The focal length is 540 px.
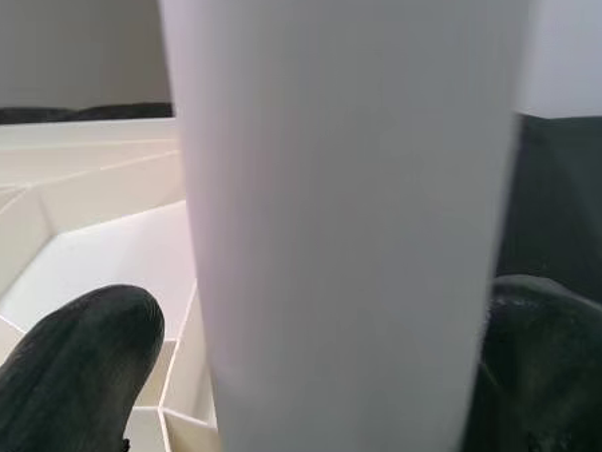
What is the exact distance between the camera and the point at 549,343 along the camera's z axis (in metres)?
0.069

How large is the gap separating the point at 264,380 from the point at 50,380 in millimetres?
27

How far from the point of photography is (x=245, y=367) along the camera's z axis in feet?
0.190

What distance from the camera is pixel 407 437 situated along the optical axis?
0.201 ft

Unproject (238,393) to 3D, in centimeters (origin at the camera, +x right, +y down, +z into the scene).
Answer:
(-0.7, 1.9, 6.0)

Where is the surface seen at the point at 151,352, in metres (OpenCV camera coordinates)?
(-0.026, 0.022, 0.092)

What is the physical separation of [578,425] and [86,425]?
60 mm

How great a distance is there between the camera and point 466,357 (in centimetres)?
6.5

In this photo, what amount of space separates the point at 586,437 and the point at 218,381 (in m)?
0.045

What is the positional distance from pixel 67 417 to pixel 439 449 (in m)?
0.045

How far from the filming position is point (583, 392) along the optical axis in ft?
0.213

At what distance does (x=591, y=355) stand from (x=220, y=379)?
43 mm

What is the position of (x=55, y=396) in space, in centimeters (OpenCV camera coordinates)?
(-2.9, 2.0, 6.2)

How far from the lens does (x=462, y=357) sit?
0.064m

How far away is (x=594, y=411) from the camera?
64 mm

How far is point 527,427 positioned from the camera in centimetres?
7.5

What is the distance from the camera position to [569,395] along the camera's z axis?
0.222 ft
